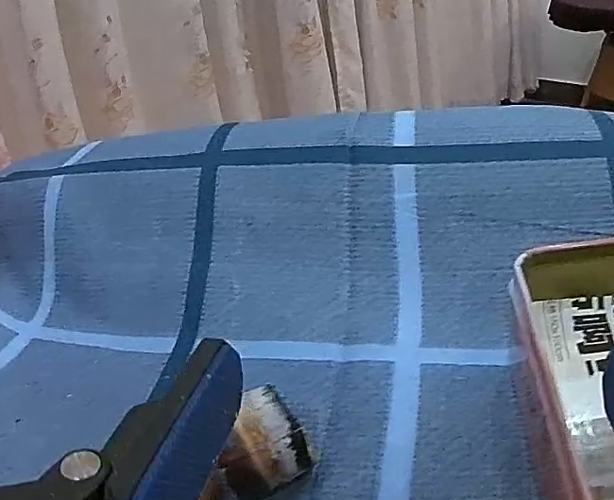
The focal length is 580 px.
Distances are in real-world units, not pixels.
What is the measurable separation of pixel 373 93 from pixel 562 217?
1.407 m

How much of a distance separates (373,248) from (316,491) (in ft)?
0.405

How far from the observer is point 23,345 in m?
0.292

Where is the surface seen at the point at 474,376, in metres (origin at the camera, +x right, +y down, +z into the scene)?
(0.066, 0.052, 0.223)

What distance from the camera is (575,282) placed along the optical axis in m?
0.216

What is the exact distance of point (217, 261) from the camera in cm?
29.2

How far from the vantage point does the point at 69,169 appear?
0.340 m

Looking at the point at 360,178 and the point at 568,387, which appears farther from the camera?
the point at 360,178

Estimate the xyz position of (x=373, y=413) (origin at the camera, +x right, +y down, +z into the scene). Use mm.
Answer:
(24, 63, 216)

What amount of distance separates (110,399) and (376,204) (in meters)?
0.156

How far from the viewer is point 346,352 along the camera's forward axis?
24.7cm

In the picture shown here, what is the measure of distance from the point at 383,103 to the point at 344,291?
4.813ft

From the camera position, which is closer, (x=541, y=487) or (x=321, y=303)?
(x=541, y=487)

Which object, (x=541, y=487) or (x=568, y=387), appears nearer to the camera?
(x=541, y=487)

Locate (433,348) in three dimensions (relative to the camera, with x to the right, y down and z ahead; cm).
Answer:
(5.2, 4.2, 24.0)

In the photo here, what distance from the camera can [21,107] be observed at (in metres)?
0.927

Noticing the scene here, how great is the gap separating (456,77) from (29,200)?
1.854 m

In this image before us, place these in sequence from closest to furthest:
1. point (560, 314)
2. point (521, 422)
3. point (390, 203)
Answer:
1. point (521, 422)
2. point (560, 314)
3. point (390, 203)

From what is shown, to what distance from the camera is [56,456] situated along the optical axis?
0.221 m

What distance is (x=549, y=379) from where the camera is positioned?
0.153 metres

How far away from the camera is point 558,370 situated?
20.8cm

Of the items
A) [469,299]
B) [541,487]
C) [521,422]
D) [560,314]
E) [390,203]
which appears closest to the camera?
[541,487]
